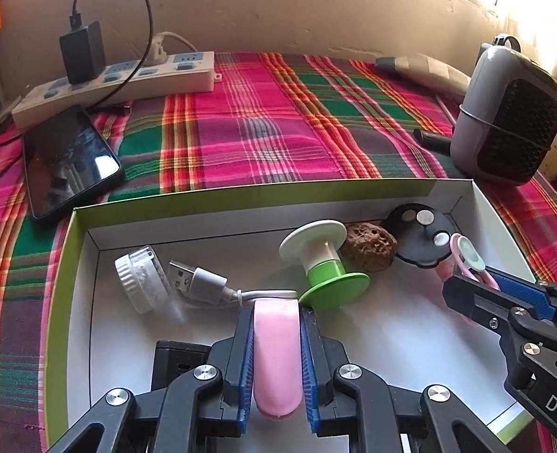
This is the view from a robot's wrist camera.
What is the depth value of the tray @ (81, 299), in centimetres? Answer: roughly 10.9 cm
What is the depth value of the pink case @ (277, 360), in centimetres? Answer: roughly 9.4 cm
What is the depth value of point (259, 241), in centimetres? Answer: roughly 15.4 cm
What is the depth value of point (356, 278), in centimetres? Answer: roughly 11.6 cm
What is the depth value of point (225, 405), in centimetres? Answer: roughly 6.7 cm
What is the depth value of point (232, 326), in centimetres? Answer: roughly 12.4 cm
